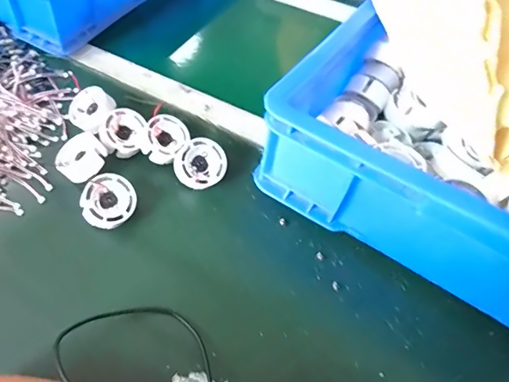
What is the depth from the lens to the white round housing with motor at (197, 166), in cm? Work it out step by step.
Edge pixels: (173, 163), (227, 163)
Physical size parallel to the image plane ≈ 6.3 cm
Apparent size = 227 − 173 = 54 px
Focal length ≈ 410 px
Distance from the camera = focal length × physical size ÷ apparent size = 410 × 6.3 ÷ 54 = 47.8 cm
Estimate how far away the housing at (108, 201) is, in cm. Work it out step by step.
Edge pixels: (79, 201), (137, 201)
Physical size parallel to the image plane ≈ 6.3 cm
Apparent size = 137 − 79 = 58 px
Distance from the camera = focal length × physical size ÷ apparent size = 410 × 6.3 ÷ 58 = 44.5 cm
